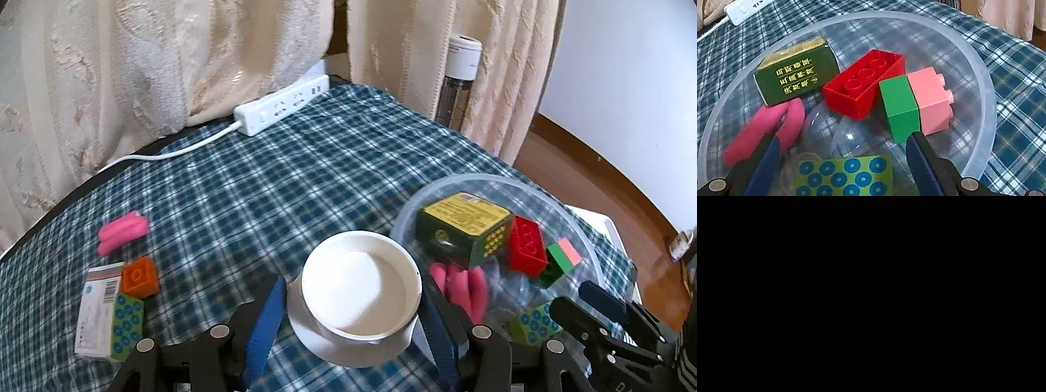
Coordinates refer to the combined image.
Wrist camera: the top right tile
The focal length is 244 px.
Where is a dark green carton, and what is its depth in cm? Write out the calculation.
Location: (798, 77)
Opposite edges: (757, 86), (834, 54)
Apparent size = sqrt((834 - 757)^2 + (86 - 54)^2) = 83 px
Real size: about 6.6 cm
Distance from the camera = focal length * real size / apparent size = 244 * 6.6 / 83 = 19.4 cm
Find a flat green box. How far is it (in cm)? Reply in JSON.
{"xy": [843, 182], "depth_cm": 13.2}
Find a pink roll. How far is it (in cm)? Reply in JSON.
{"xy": [754, 132], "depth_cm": 18.1}
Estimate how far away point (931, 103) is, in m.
0.14
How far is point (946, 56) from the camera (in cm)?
19.8
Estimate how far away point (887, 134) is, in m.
0.17
